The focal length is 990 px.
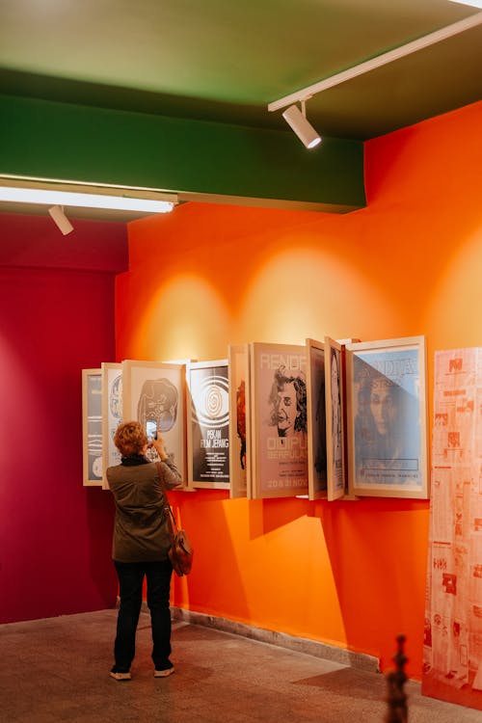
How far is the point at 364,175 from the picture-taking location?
6.78 meters

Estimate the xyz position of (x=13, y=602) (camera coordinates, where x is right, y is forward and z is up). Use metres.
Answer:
(-1.99, 8.62, -2.09)

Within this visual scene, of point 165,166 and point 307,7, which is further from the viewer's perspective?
point 165,166

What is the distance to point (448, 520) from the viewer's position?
5828 millimetres

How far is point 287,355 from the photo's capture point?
6.65 m

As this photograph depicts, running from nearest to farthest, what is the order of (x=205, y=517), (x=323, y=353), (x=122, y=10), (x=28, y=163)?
(x=122, y=10) → (x=28, y=163) → (x=323, y=353) → (x=205, y=517)

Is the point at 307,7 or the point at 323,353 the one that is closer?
the point at 307,7

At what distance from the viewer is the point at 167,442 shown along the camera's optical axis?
26.4 feet

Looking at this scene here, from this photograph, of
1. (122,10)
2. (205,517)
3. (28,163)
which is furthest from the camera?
(205,517)

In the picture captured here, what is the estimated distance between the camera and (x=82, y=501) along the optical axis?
29.7 feet

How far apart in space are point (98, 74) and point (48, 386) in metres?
4.21

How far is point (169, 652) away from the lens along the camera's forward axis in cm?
651

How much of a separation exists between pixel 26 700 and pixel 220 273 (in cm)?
368

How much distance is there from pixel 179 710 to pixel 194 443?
9.17 feet

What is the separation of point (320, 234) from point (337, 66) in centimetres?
197

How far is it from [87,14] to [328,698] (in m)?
4.06

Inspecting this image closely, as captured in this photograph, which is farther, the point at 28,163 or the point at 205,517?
the point at 205,517

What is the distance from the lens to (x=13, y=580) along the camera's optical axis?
8.66m

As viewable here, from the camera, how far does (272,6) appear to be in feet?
14.5

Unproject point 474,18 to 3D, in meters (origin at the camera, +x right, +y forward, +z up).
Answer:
(1.08, 4.58, 1.58)

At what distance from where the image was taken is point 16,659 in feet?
23.7

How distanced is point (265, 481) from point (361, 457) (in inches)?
26.6

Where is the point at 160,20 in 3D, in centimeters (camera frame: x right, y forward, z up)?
(-37, 452, 156)
